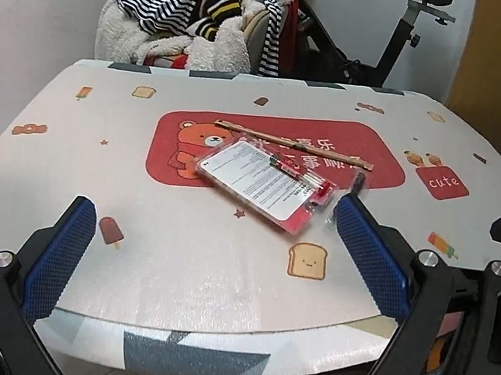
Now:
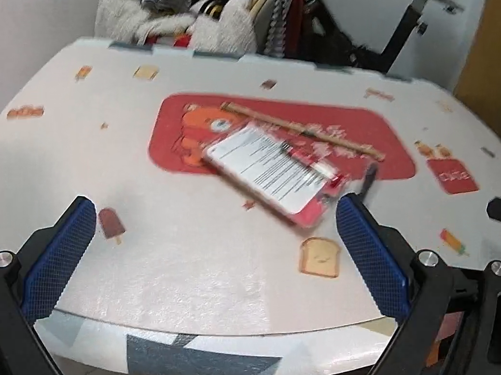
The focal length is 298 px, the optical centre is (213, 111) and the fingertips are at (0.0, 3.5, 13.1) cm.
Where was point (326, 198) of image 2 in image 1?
[313, 206]
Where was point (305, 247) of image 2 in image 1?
[293, 252]
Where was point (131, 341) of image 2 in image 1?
[128, 337]
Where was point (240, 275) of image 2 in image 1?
[231, 277]
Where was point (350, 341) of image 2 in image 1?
[338, 339]
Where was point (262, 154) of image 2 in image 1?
[252, 167]
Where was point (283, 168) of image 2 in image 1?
[272, 179]
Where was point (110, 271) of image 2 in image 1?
[109, 273]
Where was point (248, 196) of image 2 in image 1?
[239, 205]
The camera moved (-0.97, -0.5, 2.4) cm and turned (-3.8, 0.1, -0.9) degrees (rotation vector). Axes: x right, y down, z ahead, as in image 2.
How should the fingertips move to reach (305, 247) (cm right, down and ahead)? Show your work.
Same point in image 1: (293, 252)
Lens distortion: too large to triangulate
Depth by eye ≈ 25.5 cm
Right of the camera ≈ 8.8 cm
Down from the camera ≈ 13.1 cm
From the fingertips = (right, down, depth) - fingertips = (8.8, 13.1, 25.5) - (0.0, 3.5, 13.1) = (8.8, 9.6, 12.4) cm
Is that point where the fingertips would close? no
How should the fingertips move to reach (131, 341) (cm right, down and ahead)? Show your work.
Same point in image 1: (128, 337)
Lens distortion: noticeable, but triangulation still works here
With the camera's turn undone = (128, 337) rotated by (3.8, -0.1, 0.9) degrees = (128, 306)
Disparity in y = 306 - 341 = -35 px
Pixels from centre = 306 - 111 = 195 px
Depth = (focal length × move down - pixels from centre × move ahead) / disparity = (298 × (-0.5) - 195 × 2.4) / (-35) = (-149 - 468) / (-35) = -617 / (-35) = 17.6 cm
Right of the camera ≈ -6.5 cm
Down from the camera ≈ 18.1 cm
From the fingertips = (right, down, depth) - fingertips = (-6.5, 18.1, 17.6) - (0.0, 3.5, 13.1) = (-6.5, 14.6, 4.5) cm
Is that point where the fingertips would close? no
